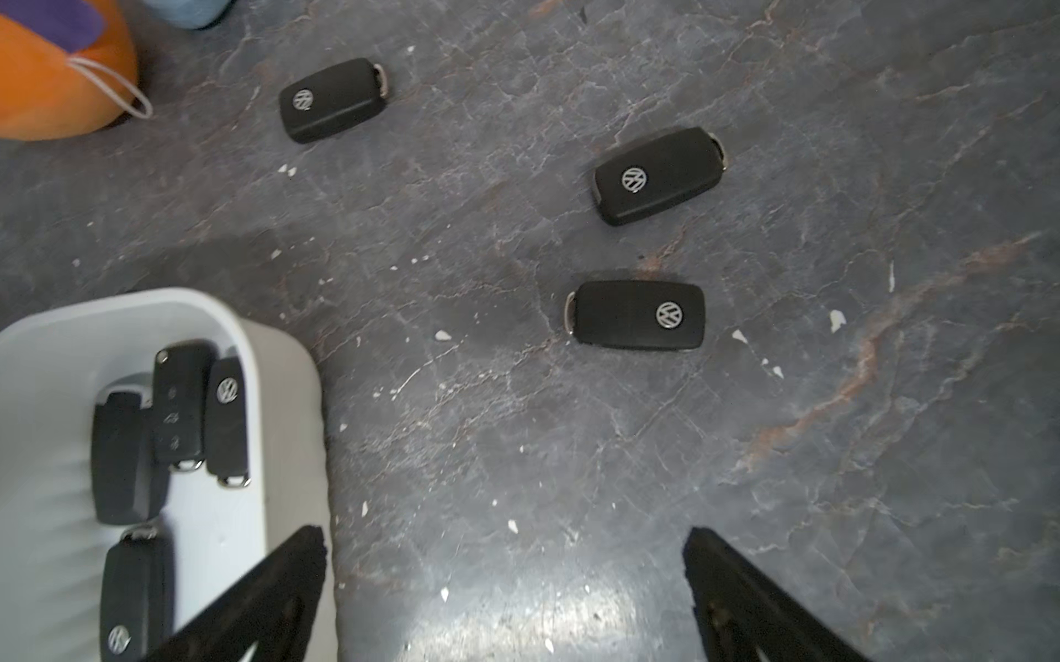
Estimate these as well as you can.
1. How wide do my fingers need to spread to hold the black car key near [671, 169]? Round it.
3cm wide.
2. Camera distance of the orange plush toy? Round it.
Roughly 20cm.
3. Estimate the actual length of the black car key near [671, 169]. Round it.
7cm.
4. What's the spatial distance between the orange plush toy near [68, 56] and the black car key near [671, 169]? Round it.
They're about 33cm apart.
